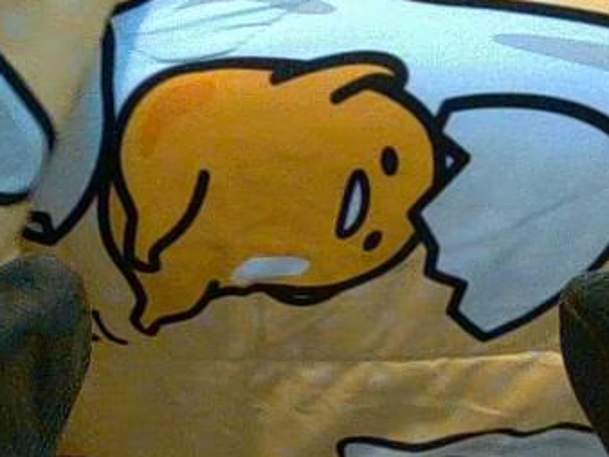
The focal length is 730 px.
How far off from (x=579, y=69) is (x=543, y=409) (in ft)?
0.55

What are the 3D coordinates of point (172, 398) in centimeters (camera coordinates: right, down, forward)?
(-7.5, 9.6, 40.2)

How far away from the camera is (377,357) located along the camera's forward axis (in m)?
0.37

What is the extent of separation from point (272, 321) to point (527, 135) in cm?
14.8

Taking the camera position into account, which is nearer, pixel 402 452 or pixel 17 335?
pixel 17 335

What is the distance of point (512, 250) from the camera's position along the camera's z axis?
0.33m

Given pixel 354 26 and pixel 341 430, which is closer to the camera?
pixel 354 26

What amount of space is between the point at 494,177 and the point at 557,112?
0.04 m

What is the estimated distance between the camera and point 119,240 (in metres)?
0.33

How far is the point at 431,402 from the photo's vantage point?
0.38 m

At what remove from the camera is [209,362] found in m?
0.38

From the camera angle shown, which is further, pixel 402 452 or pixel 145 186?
pixel 402 452

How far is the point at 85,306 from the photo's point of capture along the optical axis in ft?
0.33

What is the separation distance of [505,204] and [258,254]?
0.11 m

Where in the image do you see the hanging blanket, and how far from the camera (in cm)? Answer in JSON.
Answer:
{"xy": [290, 179], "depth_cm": 32.0}

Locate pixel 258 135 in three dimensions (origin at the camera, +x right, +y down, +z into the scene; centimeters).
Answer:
(-2.0, -4.0, 31.5)

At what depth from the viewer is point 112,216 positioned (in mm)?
329

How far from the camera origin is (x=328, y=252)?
1.102 feet
